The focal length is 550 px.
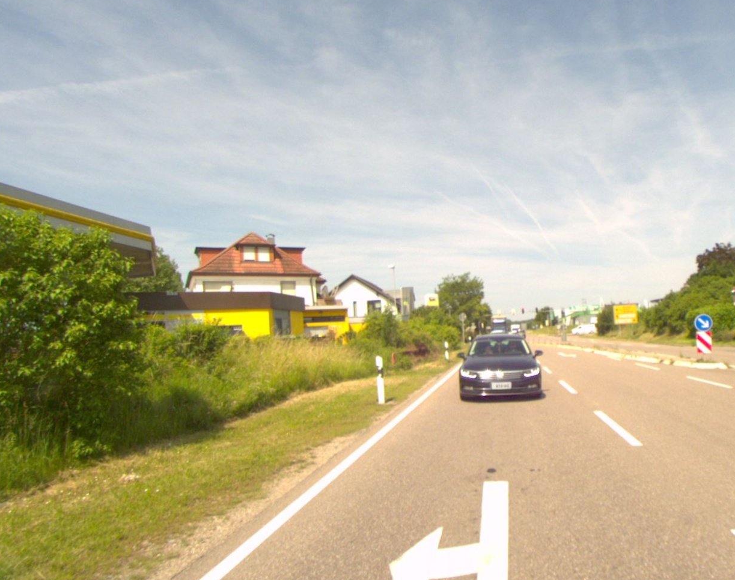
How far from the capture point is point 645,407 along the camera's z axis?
983cm

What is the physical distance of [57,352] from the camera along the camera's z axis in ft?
26.6

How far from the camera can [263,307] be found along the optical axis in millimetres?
33829

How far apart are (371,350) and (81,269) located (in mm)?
16935

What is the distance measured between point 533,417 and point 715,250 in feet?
250

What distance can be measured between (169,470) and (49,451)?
4.62 feet

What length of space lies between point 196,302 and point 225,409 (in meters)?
22.5

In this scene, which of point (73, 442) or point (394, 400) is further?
point (394, 400)

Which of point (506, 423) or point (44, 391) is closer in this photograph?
point (44, 391)

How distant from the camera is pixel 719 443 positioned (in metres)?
6.35

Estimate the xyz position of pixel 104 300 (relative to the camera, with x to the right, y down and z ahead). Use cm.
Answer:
(-323, 19, 820)

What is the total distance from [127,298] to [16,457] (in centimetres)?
229

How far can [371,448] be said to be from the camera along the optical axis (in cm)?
806

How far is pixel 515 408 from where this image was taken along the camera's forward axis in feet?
35.5

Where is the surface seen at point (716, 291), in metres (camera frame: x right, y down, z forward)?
(31.81, -0.07, 44.10)

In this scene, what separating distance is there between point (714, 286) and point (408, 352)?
36.0 m

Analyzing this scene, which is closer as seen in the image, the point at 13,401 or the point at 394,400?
the point at 13,401

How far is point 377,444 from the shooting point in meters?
8.35

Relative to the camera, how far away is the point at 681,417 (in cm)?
854

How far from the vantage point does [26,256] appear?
7.73m

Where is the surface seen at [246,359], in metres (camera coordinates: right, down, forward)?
(-3.01, 1.93, 15.96)

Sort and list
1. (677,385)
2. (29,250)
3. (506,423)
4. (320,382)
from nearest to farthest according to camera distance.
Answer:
(29,250)
(506,423)
(677,385)
(320,382)

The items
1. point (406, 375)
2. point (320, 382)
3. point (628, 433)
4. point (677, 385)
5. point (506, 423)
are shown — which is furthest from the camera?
point (406, 375)
